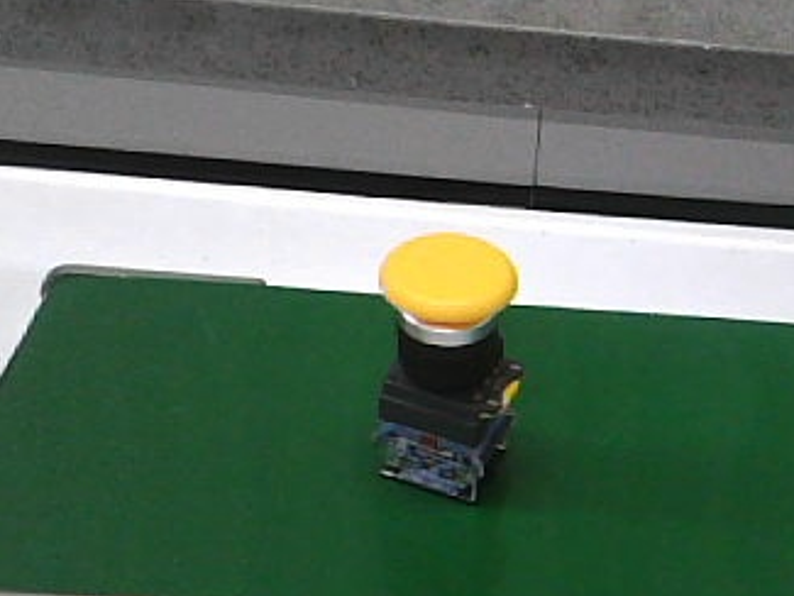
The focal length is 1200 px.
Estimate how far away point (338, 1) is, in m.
0.55
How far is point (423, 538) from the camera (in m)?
0.36
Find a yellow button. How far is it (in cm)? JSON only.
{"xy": [450, 277], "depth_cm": 33.1}
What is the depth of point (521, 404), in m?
0.41
